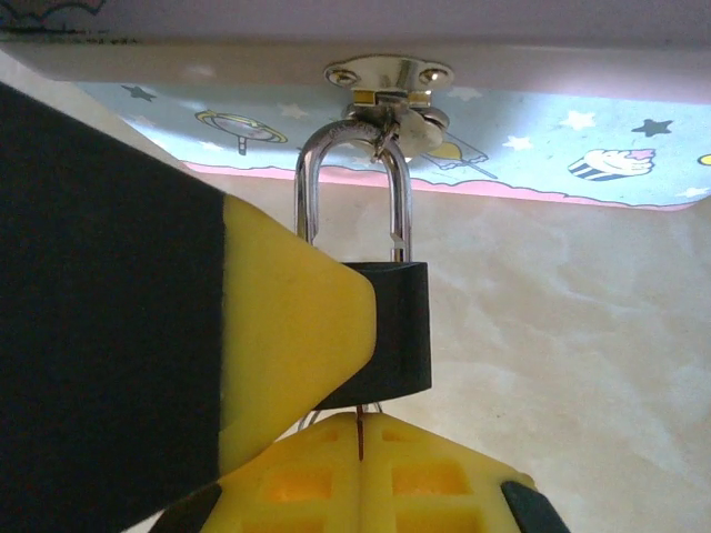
Prompt: In the frame, is the pale-blue cartoon-printed tin at pixel (533,128) right or left of the jaws?
Options: right | left
Response: right

Prompt: Using the pale-blue cartoon-printed tin at pixel (533,128) as the anchor, say whether the small metal hasp at pixel (389,79) is right or left of it in the image.
Options: left | right
Response: left

Prompt: To get the pale-blue cartoon-printed tin at pixel (533,128) over to the padlock at pixel (398,327), would it have to go right or left in the image?
Options: right | left
Response: left

Prompt: To get to the key at pixel (360,430), must the pale-blue cartoon-printed tin at pixel (533,128) move right or left in the picture?
Options: left | right
Response: left

